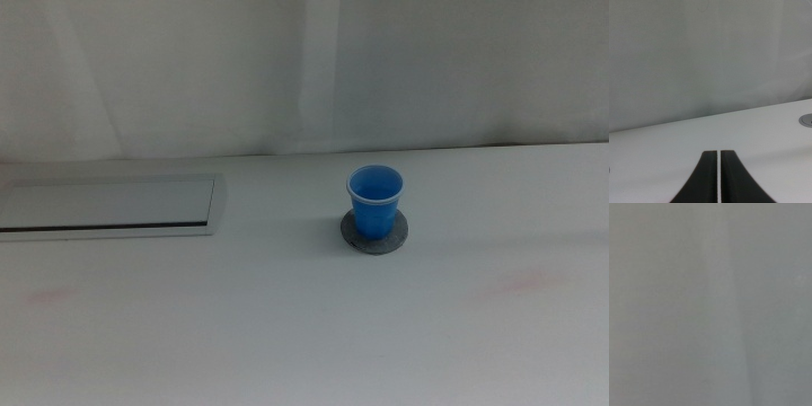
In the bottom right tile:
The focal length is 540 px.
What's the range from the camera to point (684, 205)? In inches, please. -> approx. 21 in
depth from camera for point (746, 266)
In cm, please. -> approx. 53 cm
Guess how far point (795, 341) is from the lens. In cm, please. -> approx. 55 cm
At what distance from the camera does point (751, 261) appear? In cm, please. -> approx. 53 cm
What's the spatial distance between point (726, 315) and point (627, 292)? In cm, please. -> approx. 10 cm
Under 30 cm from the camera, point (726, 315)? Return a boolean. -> false
